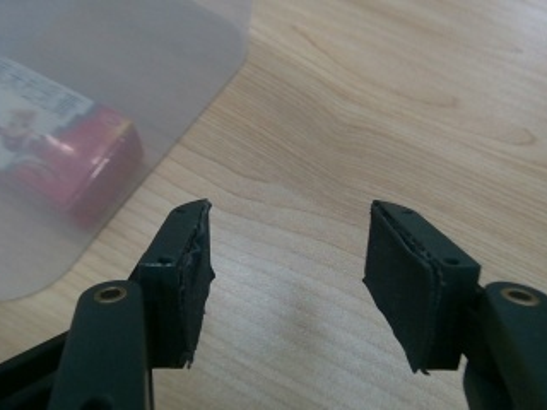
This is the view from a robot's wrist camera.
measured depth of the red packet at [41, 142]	158 mm
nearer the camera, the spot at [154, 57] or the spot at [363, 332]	the spot at [363, 332]
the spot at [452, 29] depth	226 mm
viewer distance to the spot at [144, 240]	148 mm
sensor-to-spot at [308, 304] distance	147 mm
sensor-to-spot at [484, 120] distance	199 mm
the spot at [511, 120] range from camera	201 mm
